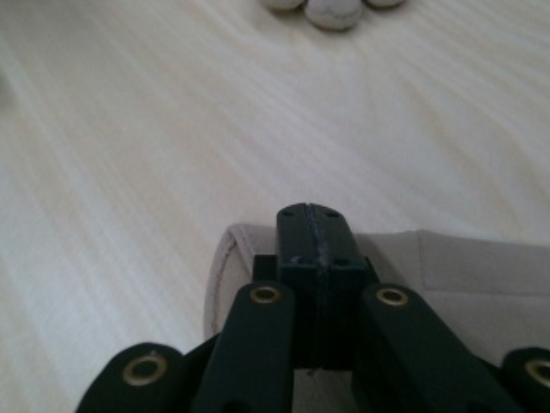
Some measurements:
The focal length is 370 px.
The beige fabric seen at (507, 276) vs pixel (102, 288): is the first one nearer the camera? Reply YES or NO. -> YES
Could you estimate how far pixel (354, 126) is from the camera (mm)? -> 136 millimeters
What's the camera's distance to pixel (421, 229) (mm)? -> 104 millimeters
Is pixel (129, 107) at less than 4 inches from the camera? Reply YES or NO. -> NO
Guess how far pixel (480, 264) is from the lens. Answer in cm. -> 9.3 centimeters
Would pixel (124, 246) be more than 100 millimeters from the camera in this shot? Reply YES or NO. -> YES
